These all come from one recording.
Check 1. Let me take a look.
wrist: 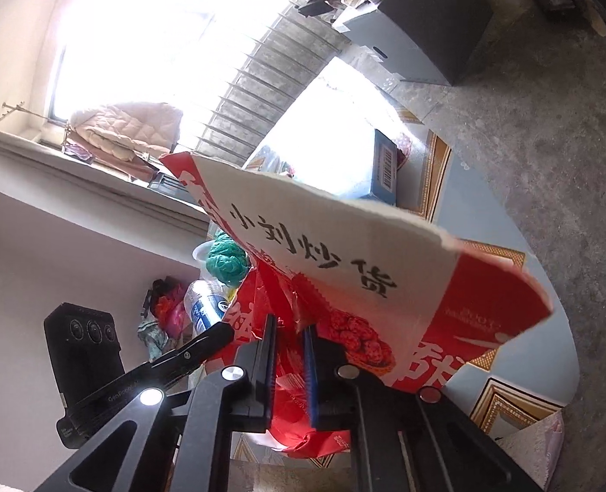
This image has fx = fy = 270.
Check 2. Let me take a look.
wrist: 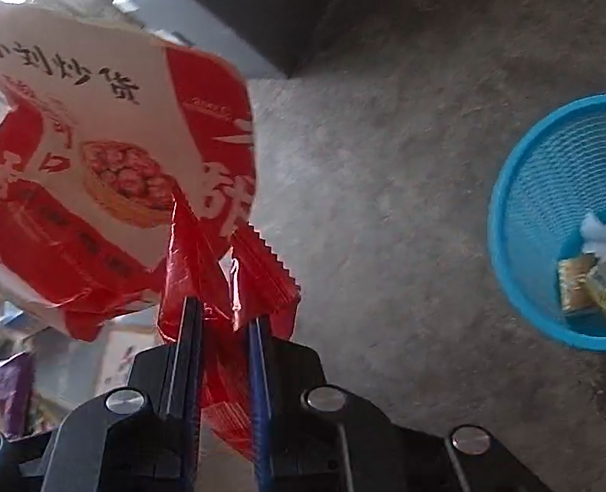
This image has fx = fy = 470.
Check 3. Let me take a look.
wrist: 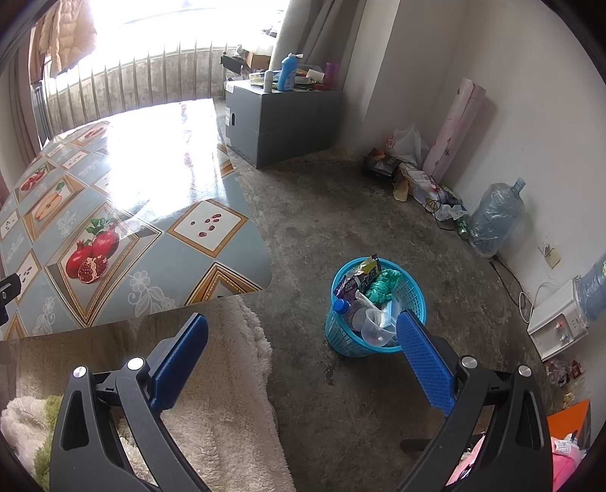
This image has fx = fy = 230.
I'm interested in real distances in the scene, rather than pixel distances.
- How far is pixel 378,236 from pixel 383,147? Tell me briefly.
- As the crow flies, pixel 378,236 to pixel 383,147 is 75 centimetres.
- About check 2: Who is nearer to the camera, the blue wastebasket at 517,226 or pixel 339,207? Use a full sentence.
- Of the blue wastebasket at 517,226 and pixel 339,207, the one in front from the camera's view is the blue wastebasket at 517,226.
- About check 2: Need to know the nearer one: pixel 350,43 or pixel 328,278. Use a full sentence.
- Of pixel 350,43 and pixel 328,278, the lower depth value goes to pixel 328,278.
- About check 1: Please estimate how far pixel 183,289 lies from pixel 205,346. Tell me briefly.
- Pixel 183,289 and pixel 205,346 sit about 136 centimetres from each other.
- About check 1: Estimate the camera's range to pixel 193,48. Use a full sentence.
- From where the picture was taken, pixel 193,48 is about 160 centimetres away.
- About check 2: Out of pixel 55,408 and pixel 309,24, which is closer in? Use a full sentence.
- In the comparison between pixel 55,408 and pixel 309,24, the closer to the camera is pixel 55,408.
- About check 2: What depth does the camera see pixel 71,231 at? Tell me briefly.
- The distance between the lens and pixel 71,231 is 24 centimetres.
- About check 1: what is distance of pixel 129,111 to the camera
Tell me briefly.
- The camera depth at pixel 129,111 is 160 centimetres.
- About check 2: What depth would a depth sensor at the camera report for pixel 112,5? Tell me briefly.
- Looking through the camera, pixel 112,5 is about 206 centimetres away.
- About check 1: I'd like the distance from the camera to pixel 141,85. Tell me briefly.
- The distance between the lens and pixel 141,85 is 178 centimetres.
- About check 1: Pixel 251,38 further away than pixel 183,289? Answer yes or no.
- Yes
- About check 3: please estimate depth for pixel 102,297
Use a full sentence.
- From where the picture was taken, pixel 102,297 is about 16 centimetres away.
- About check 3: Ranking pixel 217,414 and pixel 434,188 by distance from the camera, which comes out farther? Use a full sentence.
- Of pixel 217,414 and pixel 434,188, the one farther from the camera is pixel 434,188.
